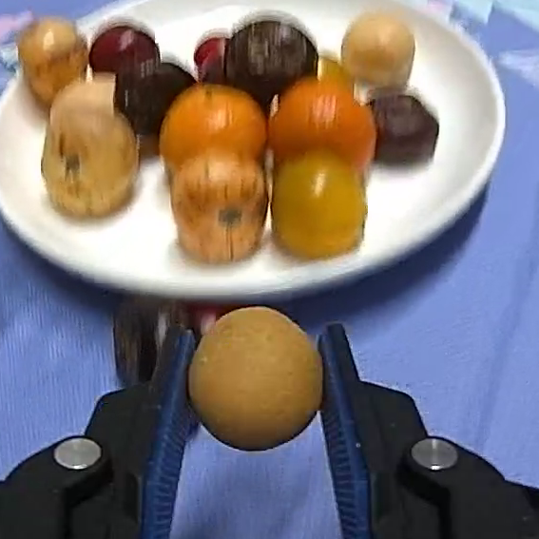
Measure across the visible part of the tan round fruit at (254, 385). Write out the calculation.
Real size ≈ 2.8 cm
Edges: (254, 307), (254, 452)
Size in the image = 452 - 307 = 145 px
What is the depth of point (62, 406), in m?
0.200
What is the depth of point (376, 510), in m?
0.069
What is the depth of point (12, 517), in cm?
6.1
